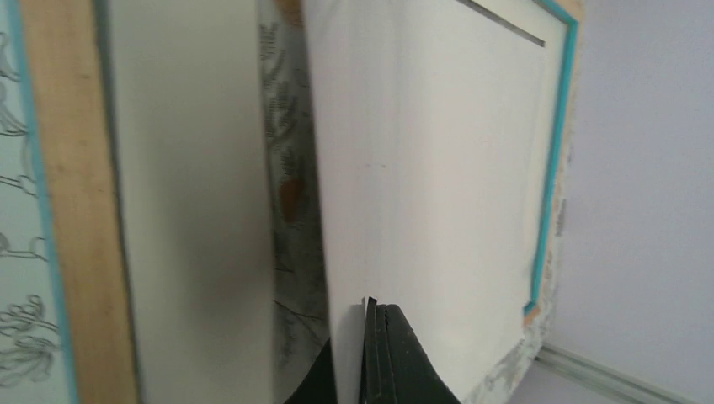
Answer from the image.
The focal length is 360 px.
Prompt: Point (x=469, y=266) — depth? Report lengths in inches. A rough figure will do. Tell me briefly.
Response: In camera coordinates, point (x=469, y=266) has a depth of 12 in.

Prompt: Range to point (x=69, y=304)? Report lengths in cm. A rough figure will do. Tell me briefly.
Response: The range from the camera to point (x=69, y=304) is 10 cm.

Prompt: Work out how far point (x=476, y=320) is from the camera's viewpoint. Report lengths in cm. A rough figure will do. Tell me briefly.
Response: From the lens, point (x=476, y=320) is about 33 cm away.

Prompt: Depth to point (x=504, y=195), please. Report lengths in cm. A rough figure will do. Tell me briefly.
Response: Point (x=504, y=195) sits 32 cm from the camera.

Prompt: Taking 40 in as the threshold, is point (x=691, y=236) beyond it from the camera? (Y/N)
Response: N

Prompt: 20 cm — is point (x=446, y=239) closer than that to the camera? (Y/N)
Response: N

